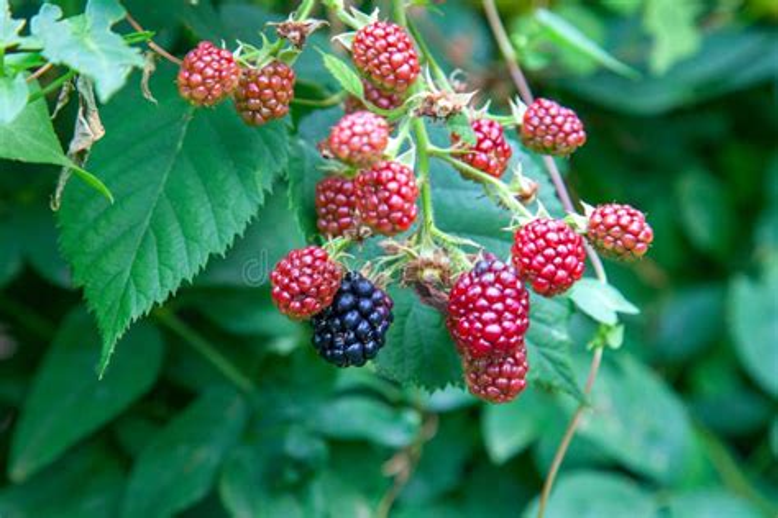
Operator: camera to the berry cluster at pixel <393, 212> distance pls
(in centimetres) Round it.
Robot: 32
Operator: What is the distance between the camera and the green leaf at pixel <161, 199>, in centimetres? Round it.
Robot: 37
Operator: distance from the ripe black blackberry at pixel <353, 323> to the green leaf at pixel <161, 199>, in centimetres? Round it.
Robot: 6
Operator: distance camera the unripe red blackberry at pixel <488, 310>
(in centimetres) Round it.
Robot: 33
Operator: As seen in the photo, which lies farther from the camera: the spot at <481, 318> or the spot at <187, 330>?
Robot: spot at <187, 330>
Operator: Straight-line distance, the unripe red blackberry at pixel <488, 310> to the berry cluster at pixel <393, 212>, in centimetres? Round it.
Robot: 3
Operator: What's the depth of the ripe black blackberry at pixel <353, 323> in this frame, in centimetres? Round it.
Robot: 34
